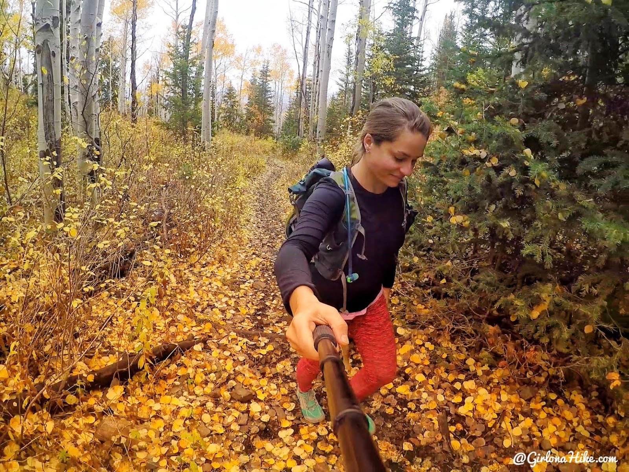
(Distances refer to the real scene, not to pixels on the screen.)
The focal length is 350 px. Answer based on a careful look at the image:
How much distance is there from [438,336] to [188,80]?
11.3 m

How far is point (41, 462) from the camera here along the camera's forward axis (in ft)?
6.43

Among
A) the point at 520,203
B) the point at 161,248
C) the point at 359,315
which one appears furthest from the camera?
the point at 161,248

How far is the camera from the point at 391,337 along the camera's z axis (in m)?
2.22

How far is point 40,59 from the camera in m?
3.47

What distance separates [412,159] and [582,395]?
93.0 inches

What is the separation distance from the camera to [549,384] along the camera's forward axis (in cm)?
277

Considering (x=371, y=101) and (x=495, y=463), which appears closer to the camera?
(x=495, y=463)

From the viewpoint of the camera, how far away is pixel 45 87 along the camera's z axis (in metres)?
3.62

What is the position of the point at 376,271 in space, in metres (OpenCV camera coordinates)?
(0.35, 0.20, 1.97)

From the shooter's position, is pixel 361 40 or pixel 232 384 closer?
pixel 232 384

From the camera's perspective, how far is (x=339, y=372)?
0.73 meters

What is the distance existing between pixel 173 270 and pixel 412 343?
118 inches

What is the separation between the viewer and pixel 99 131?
4.68 m

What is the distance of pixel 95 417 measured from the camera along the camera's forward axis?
2406mm

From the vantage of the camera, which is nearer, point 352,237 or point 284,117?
point 352,237

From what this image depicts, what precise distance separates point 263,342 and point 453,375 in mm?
1856

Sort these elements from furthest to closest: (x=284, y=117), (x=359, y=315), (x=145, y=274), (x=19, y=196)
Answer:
(x=284, y=117) > (x=145, y=274) > (x=19, y=196) > (x=359, y=315)

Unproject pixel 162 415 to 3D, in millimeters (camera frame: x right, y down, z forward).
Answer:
(-1110, 1311, 2547)

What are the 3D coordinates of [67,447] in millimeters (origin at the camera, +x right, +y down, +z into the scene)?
(-1453, 1245, 2055)

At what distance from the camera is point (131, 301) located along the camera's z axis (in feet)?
11.4

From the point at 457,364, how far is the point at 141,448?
256 cm

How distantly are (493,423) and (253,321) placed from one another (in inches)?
101
